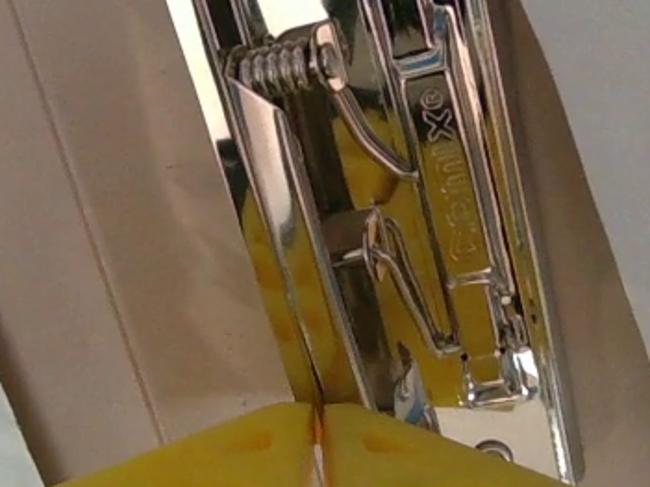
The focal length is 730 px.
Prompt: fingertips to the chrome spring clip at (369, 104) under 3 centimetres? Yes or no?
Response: No.

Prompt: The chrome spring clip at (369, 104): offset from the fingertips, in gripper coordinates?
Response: 0.6 centimetres to the right, then 4.0 centimetres up, then 1.5 centimetres forward.

